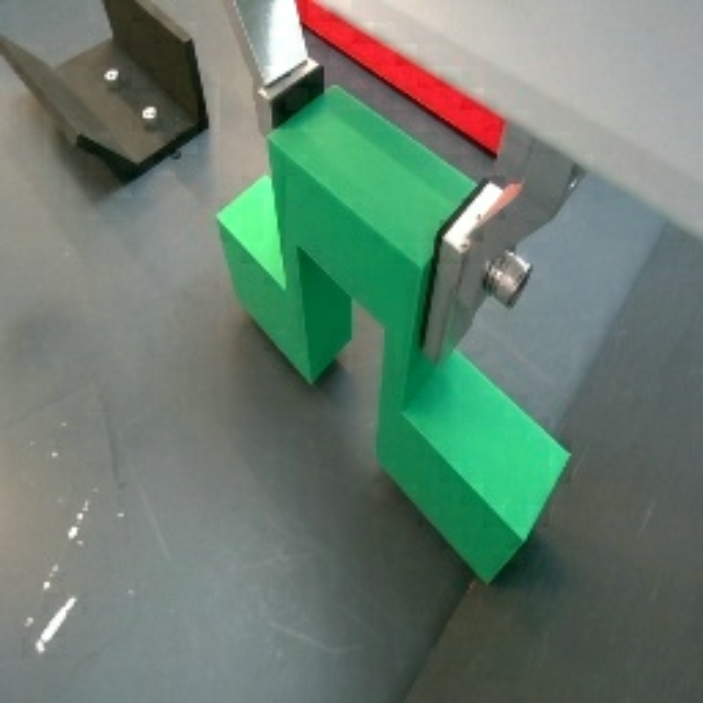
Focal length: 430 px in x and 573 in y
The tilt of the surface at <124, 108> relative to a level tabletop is 0°.
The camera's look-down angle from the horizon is 57°.
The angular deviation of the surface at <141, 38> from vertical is 4°.
